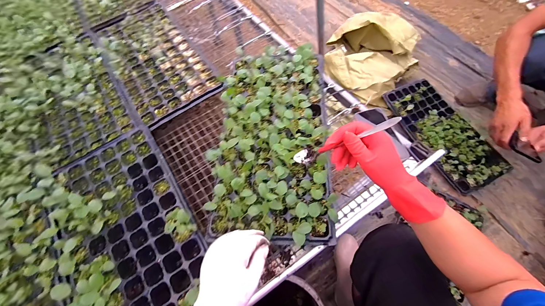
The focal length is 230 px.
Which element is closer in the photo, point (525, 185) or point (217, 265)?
point (217, 265)

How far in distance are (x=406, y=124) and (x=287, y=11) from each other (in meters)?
0.996

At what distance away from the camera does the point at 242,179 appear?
508mm

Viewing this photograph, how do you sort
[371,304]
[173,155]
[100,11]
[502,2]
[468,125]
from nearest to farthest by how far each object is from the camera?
[371,304], [173,155], [100,11], [468,125], [502,2]

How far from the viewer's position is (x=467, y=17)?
1.271 meters

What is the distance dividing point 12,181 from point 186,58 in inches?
21.42

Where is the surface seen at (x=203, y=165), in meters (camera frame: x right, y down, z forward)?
(-0.185, 0.034, 0.619)

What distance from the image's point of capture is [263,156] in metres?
0.555

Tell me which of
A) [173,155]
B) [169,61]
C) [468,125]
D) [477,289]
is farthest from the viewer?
[468,125]

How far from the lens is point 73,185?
567 mm

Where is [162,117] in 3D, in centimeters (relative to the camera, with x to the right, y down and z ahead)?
(-31.3, -10.0, 65.4)

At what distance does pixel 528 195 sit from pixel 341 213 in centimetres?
89.5

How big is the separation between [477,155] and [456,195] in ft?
0.644

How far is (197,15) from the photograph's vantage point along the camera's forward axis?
0.919m

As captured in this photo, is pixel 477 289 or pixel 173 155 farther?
pixel 173 155

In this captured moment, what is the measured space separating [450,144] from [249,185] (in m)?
0.897

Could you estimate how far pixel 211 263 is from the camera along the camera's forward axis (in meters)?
0.333

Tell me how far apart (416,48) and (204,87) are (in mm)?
1152

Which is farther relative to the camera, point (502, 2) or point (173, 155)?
point (502, 2)

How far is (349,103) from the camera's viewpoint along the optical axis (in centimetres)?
68.3

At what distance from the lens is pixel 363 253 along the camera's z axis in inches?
20.11

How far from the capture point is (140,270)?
471mm

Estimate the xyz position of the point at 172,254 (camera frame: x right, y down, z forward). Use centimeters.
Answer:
(-22.1, 22.3, 50.8)
